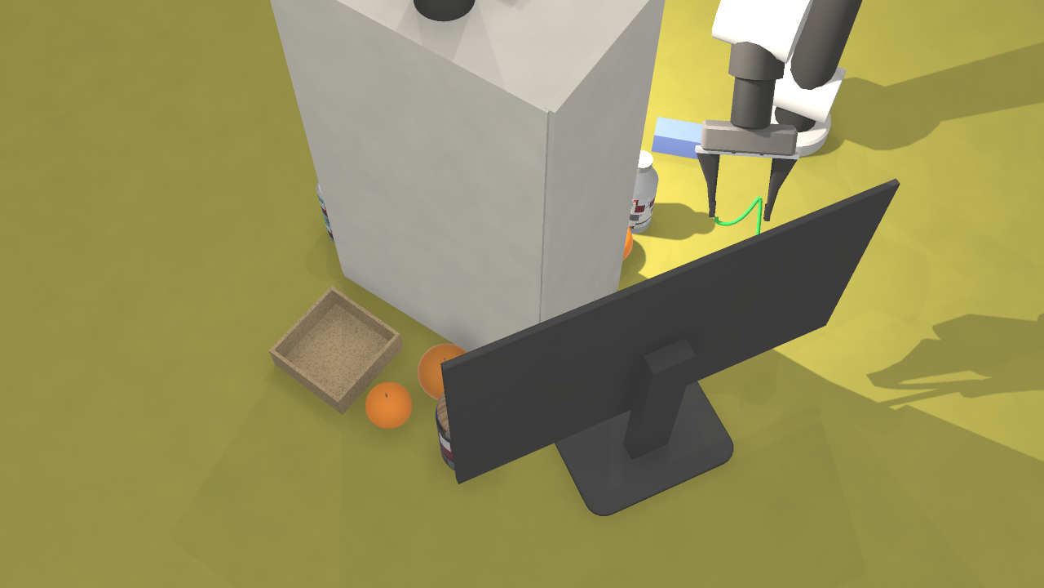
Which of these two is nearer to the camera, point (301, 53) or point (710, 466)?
point (301, 53)

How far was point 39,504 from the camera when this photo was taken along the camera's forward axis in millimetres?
1471

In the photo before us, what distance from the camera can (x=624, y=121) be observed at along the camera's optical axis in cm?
121.6

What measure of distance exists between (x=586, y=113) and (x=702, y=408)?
58.7 cm

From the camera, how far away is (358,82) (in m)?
1.174

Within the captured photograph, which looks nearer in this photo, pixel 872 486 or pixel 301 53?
pixel 301 53

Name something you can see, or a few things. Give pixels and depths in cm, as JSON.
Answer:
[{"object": "tray", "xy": [337, 349], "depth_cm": 158.1}, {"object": "box", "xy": [677, 137], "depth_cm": 171.8}]

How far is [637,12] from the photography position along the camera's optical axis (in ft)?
3.508

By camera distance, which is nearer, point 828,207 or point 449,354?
point 828,207

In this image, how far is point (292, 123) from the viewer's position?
5.842 feet

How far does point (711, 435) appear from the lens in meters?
1.513

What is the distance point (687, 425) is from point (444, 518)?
1.159 feet

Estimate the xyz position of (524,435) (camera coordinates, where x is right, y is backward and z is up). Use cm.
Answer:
(0.2, -132.0, -16.8)

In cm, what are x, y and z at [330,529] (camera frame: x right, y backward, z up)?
(-25.0, -145.7, -30.8)

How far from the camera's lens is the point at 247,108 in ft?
5.891

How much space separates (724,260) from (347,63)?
442 mm

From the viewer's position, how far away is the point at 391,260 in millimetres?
1494

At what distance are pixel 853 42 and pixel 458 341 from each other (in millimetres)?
863
